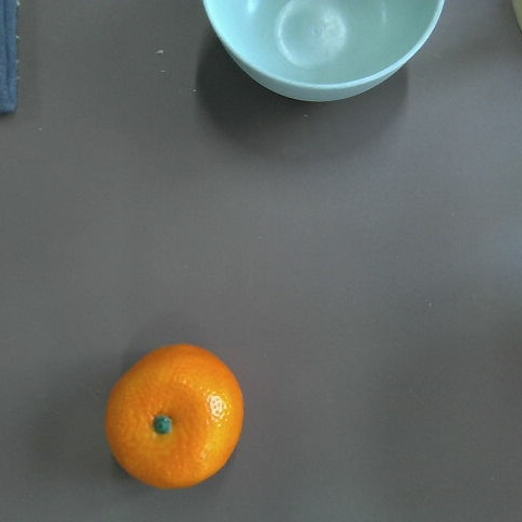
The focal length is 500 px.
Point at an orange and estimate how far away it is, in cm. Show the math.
Position in the image: (174, 418)
Opposite edges: (125, 468), (227, 366)
Apparent size = √((227 - 125)² + (468 - 366)²) = 144 px
Physical size ≈ 7.1 cm
Depth = focal length × physical size / apparent size = 500 × 7.1 / 144 = 24.7 cm
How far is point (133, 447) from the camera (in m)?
0.245
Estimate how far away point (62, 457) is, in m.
0.295
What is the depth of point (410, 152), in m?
0.319
